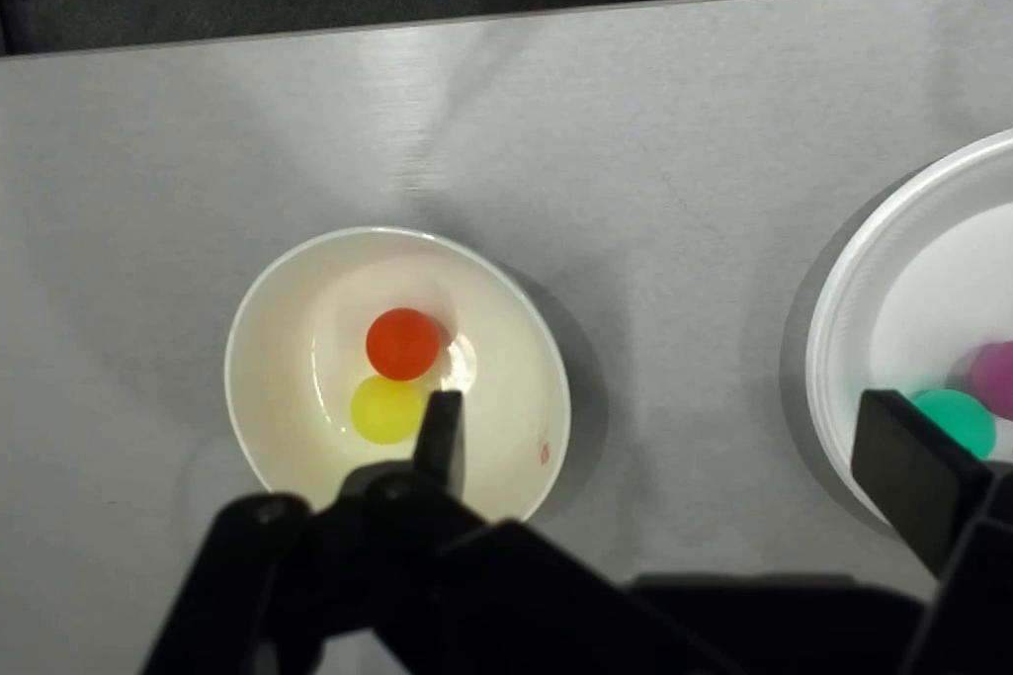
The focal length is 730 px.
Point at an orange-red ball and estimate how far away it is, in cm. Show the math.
Position in the image: (400, 345)
Edges: (366, 343), (440, 343)
Apparent size = 440 − 366 = 74 px
True size ≈ 4.0 cm
Depth = focal length × true size / apparent size = 730 × 4.0 / 74 = 39.5 cm
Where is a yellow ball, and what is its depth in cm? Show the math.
Position in the image: (387, 401)
Edges: (378, 442), (394, 380)
Apparent size = √((394 − 378)² + (442 − 380)²) = 64 px
True size ≈ 3.7 cm
Depth = focal length × true size / apparent size = 730 × 3.7 / 64 = 42.2 cm
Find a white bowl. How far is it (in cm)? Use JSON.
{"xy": [361, 271], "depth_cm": 39.2}
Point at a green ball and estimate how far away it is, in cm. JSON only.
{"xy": [950, 406], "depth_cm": 35.0}
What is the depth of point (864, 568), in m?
0.413
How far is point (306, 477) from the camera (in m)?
0.396
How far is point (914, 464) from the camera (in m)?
0.135
